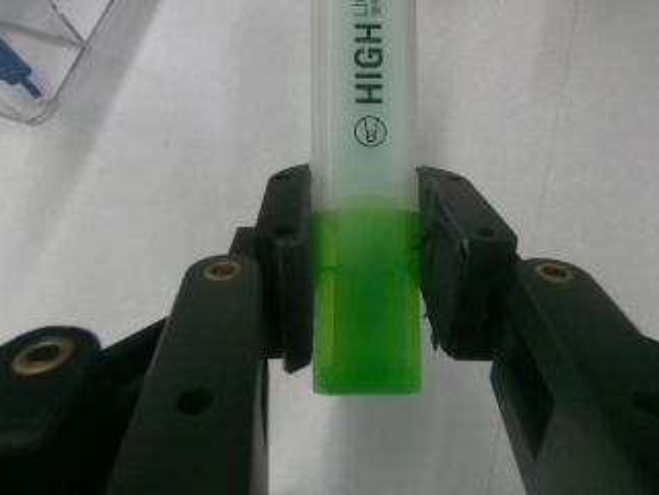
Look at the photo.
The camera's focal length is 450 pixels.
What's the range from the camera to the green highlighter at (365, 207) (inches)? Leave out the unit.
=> 3.5
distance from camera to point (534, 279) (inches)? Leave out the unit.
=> 3.0
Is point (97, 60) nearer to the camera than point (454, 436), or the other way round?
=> point (454, 436)
